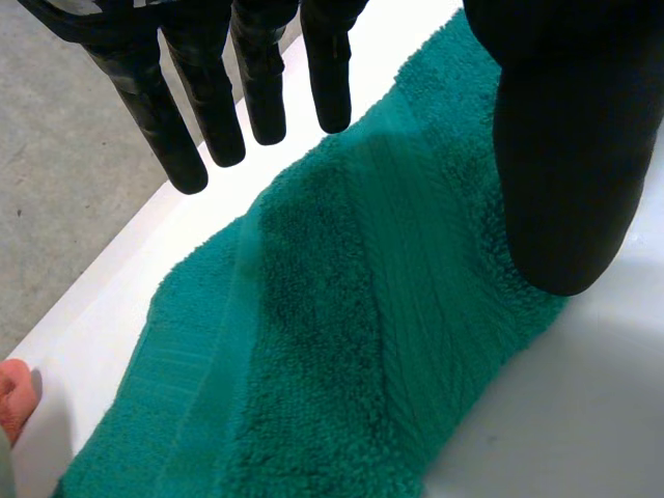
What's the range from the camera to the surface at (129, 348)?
That's 26.5 centimeters.
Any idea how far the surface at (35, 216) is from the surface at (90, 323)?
Roughly 23.8 centimeters.
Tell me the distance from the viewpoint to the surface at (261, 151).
That's 35.5 centimeters.
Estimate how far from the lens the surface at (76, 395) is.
Close to 26.9 centimeters.
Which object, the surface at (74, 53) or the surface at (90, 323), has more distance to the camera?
The surface at (74, 53) is the farther one.
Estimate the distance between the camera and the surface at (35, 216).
About 50.0 centimeters from the camera.
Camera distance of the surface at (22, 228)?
49.4 centimeters.
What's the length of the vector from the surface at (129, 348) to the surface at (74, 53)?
Around 42.9 centimeters, point to point.
